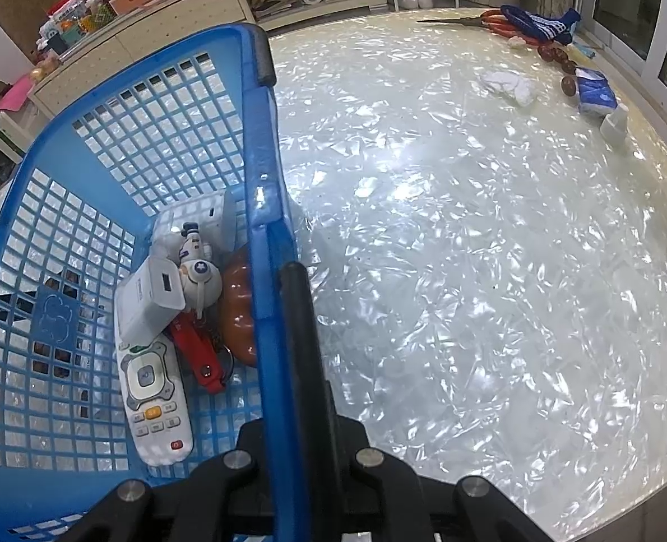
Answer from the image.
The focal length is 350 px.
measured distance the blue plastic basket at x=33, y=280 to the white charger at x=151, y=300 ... 81 millimeters.
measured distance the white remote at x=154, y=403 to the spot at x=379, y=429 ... 133 millimeters.
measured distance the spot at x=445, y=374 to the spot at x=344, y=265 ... 94 millimeters.
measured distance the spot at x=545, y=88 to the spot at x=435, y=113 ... 149 millimeters.
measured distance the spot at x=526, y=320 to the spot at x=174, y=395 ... 218 millimeters.
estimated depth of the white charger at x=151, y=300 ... 168 millimeters.
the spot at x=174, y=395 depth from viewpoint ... 176 millimeters.
